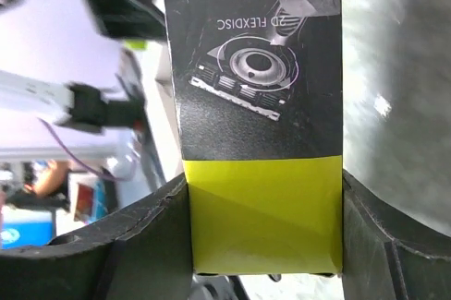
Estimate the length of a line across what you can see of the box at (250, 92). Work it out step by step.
Real span ≈ 5.3 cm
Endpoints: (175, 93), (341, 91)
Span in the image = √((341 − 175)² + (93 − 91)²) = 166 px
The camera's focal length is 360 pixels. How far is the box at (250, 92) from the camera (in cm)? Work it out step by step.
Depth = focal length × real span ÷ span in the image = 360 × 5.3 ÷ 166 = 11.5 cm
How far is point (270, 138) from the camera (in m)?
0.116
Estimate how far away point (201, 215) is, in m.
0.093
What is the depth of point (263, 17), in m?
0.110
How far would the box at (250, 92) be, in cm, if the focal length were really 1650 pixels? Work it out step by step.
Depth = focal length × real span ÷ span in the image = 1650 × 5.3 ÷ 166 = 52.7 cm
